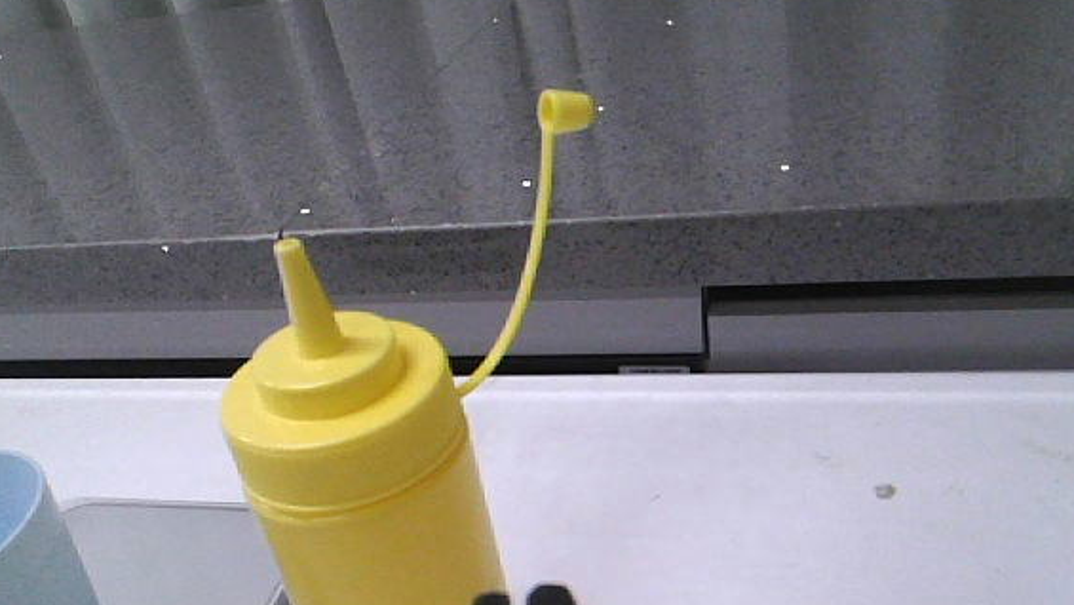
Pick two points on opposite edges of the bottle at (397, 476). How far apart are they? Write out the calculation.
True size ~ 5.9 cm
Endpoints: (263, 524), (471, 451)
Size in pixels = sqrt((471 - 263)**2 + (524 - 451)**2) = 220 px
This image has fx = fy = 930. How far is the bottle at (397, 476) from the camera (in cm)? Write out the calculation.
Depth = focal length * true size / size in pixels = 930 * 5.9 / 220 = 24.9 cm
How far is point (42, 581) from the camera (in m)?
0.297
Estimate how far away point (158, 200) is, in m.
0.582
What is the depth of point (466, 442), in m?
0.267
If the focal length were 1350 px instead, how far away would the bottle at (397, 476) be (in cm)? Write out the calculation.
Depth = focal length * true size / size in pixels = 1350 * 5.9 / 220 = 36.2 cm
